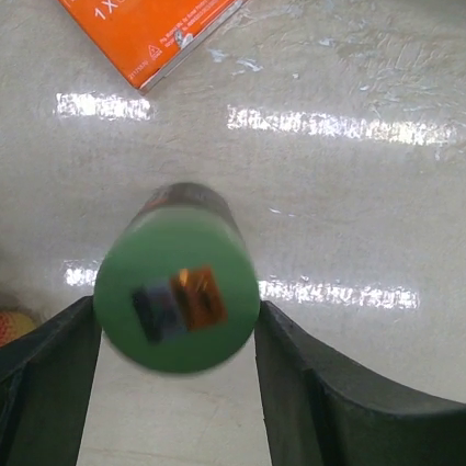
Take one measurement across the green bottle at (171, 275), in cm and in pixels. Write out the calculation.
Actual span: about 4.7 cm
Edge pixels: (120, 236), (249, 334)
Apparent span = sqrt((249 - 120)^2 + (334 - 236)^2) = 162 px
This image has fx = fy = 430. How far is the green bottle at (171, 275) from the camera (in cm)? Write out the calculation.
Distance = focal length * actual span / apparent span = 430 * 4.7 / 162 = 12.5 cm
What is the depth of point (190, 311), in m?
0.122
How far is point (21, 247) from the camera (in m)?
0.230
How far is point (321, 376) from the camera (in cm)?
8.2
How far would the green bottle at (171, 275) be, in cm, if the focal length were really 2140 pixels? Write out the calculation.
Distance = focal length * actual span / apparent span = 2140 * 4.7 / 162 = 62.1 cm
